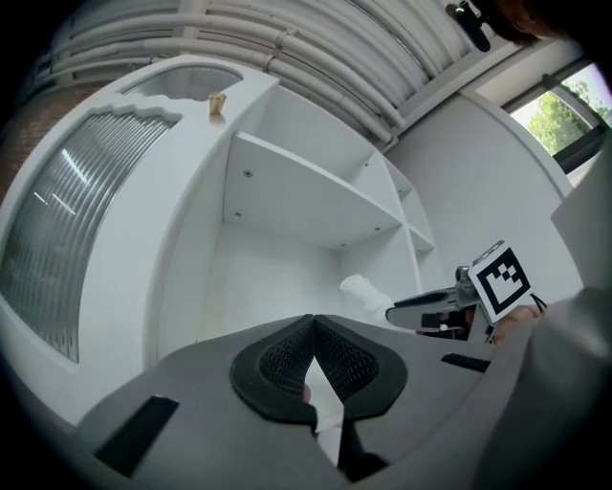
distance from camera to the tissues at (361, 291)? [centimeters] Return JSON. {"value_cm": 20.4}
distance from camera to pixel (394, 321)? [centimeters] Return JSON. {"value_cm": 18.0}
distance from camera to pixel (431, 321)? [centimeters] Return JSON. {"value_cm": 13.6}
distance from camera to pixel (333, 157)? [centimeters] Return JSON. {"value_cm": 48.6}
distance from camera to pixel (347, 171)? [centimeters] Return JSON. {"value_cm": 54.3}
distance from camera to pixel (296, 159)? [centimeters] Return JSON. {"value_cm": 18.7}
